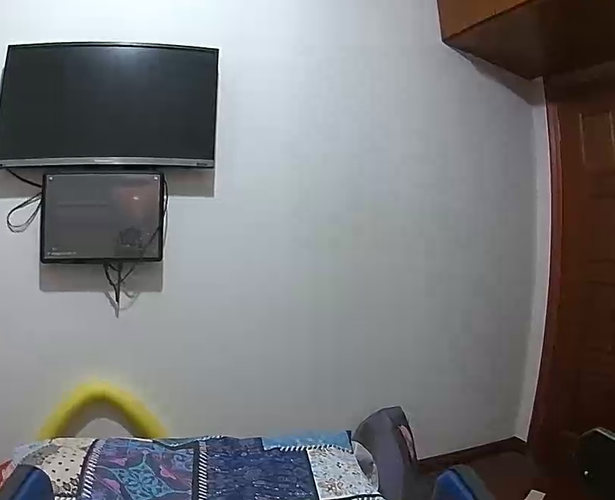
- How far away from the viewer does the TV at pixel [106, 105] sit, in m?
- 1.34 m
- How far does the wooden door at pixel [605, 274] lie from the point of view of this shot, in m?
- 1.85 m
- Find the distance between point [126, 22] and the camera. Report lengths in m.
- 1.44 m
